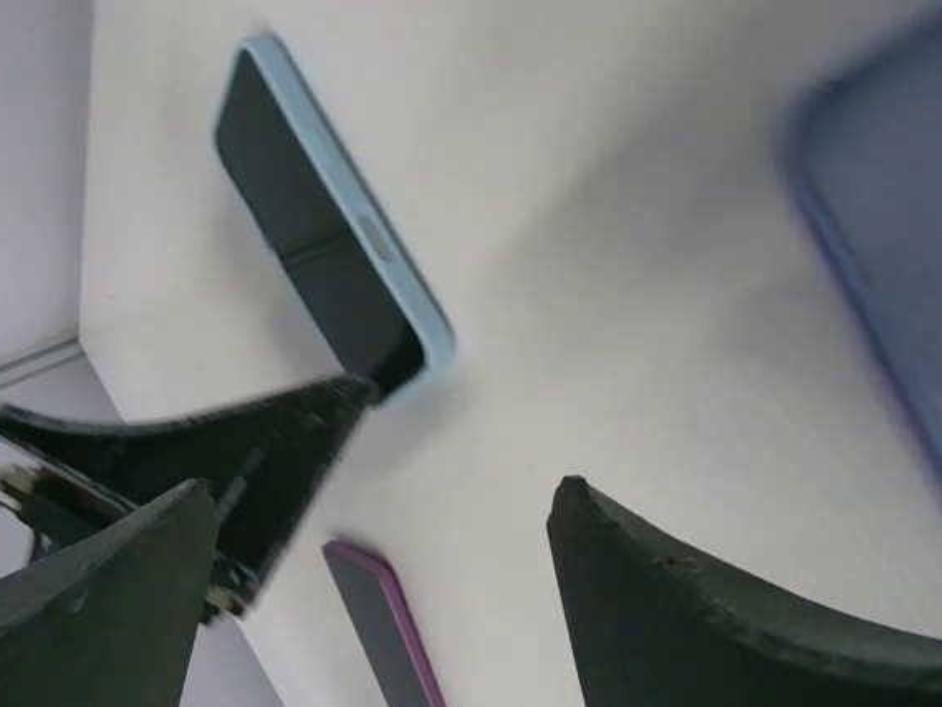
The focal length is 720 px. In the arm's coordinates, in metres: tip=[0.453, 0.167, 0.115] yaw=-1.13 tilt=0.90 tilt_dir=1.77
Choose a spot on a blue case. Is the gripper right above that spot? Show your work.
Blue case: at (936, 149)
Going straight down, the gripper lands at: (658, 327)
Offset right in the image ≈ 0.046 m
Offset up in the image ≈ 0.064 m
Image right, in the arm's axes = (cos(yaw), sin(yaw)) = (cos(-1.13), sin(-1.13)) = (0.427, -0.904)
Image up, in the arm's axes = (-sin(yaw), cos(yaw)) = (0.904, 0.427)
Move = offset right × image right + offset up × image up = 0.046 × (0.427, -0.904) + 0.064 × (0.904, 0.427) = (0.077, -0.014) m
Target = tip + move = (0.453, 0.167) + (0.077, -0.014) = (0.530, 0.153) m
Length of the move = √(0.077² + (-0.014)²) = 0.078 m
Lined up (within 0.02 m)? 0.078 ≥ 0.02, so no
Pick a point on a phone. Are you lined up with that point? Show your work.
Phone: at (326, 230)
Going straight down, the gripper lands at: (658, 327)
Offset right in the image ≈ -0.140 m
Offset up in the image ≈ -0.020 m (measured parallel to the ground, though from here the point appears above the landing spot)
Image right, in the arm's axes = (cos(yaw), sin(yaw)) = (cos(-1.13), sin(-1.13)) = (0.427, -0.904)
Image up, in the arm's axes = (-sin(yaw), cos(yaw)) = (0.904, 0.427)
Move = offset right × image right + offset up × image up = -0.140 × (0.427, -0.904) + (-0.020) × (0.904, 0.427) = (-0.078, 0.118) m
Target = tip + move = (0.453, 0.167) + (-0.078, 0.118) = (0.375, 0.285) m
Length of the move = √((-0.078)² + 0.118²) = 0.141 m
Lined up (within 0.02 m)? 0.141 ≥ 0.02, so no
